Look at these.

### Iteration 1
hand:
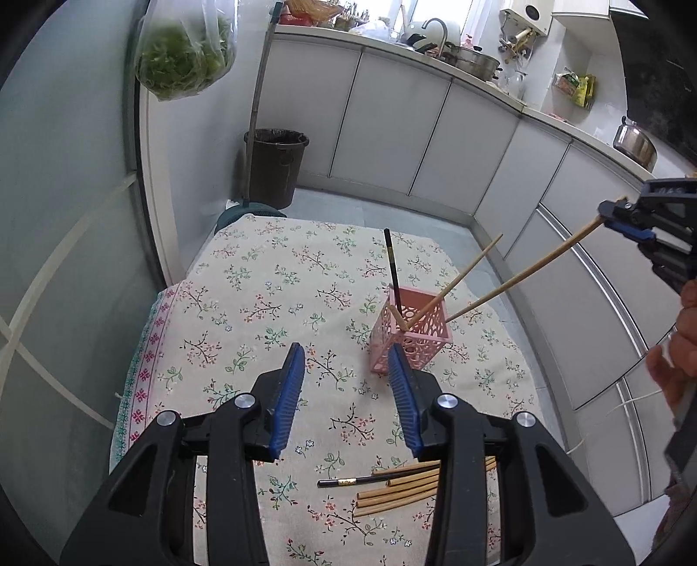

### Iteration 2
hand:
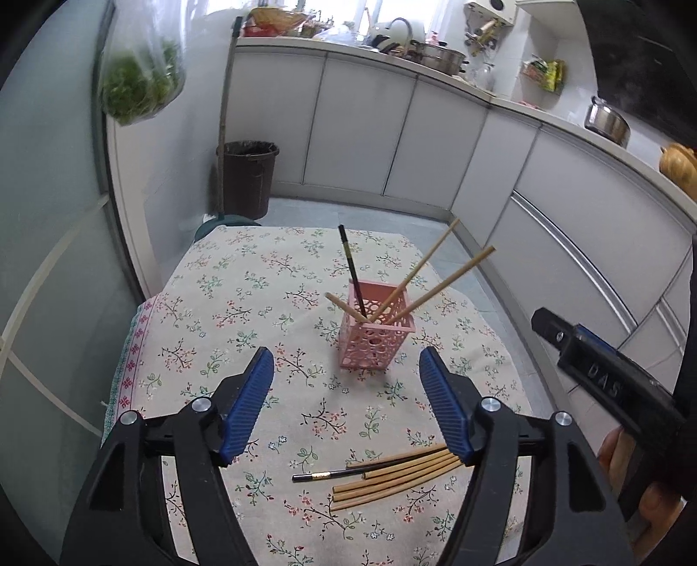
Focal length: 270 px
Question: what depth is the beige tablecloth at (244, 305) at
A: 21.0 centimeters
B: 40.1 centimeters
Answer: B: 40.1 centimeters

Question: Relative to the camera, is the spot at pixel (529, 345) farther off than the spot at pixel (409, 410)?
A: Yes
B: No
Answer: A: Yes

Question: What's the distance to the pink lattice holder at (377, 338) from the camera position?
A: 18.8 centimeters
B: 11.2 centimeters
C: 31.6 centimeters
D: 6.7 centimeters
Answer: C: 31.6 centimeters

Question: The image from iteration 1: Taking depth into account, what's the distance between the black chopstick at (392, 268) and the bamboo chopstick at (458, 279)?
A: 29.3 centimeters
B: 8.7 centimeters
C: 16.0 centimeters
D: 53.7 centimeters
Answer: B: 8.7 centimeters

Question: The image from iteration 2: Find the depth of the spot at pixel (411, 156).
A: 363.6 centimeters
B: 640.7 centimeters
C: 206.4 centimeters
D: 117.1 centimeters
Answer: D: 117.1 centimeters

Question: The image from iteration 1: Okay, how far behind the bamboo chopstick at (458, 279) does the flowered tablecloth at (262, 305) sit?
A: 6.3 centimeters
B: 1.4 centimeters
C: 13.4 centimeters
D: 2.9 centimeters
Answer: A: 6.3 centimeters

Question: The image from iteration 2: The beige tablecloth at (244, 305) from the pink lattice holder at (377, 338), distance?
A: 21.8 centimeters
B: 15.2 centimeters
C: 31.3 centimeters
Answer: A: 21.8 centimeters

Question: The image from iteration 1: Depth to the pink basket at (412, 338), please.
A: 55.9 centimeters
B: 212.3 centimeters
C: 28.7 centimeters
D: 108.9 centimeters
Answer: C: 28.7 centimeters

